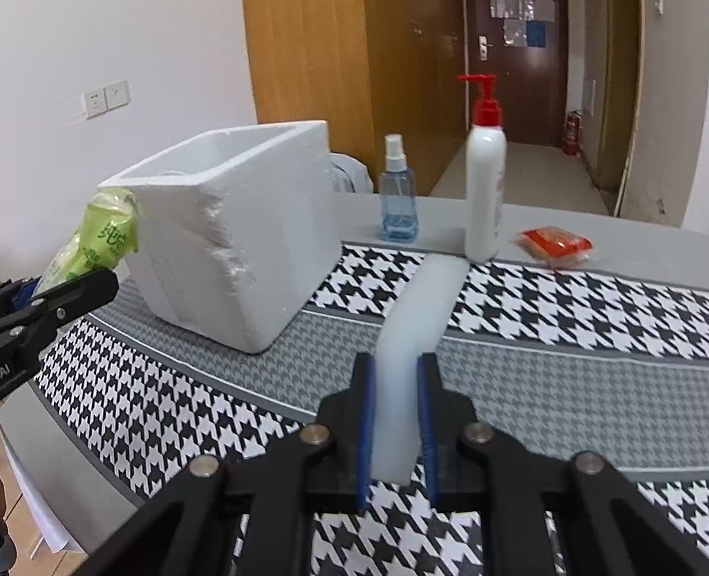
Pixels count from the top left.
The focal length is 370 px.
From the lens, the red packet near (555,243) is about 36 centimetres away.
The white pump bottle near (484,186) is more remote from the camera than the houndstooth cloth near (603,359) by 8 centimetres.
By my estimate, the blue spray bottle near (399,198) is 41 centimetres from the camera.
The foam box near (234,246) sits deeper in the scene than the green pack near (97,246), by 10 centimetres.
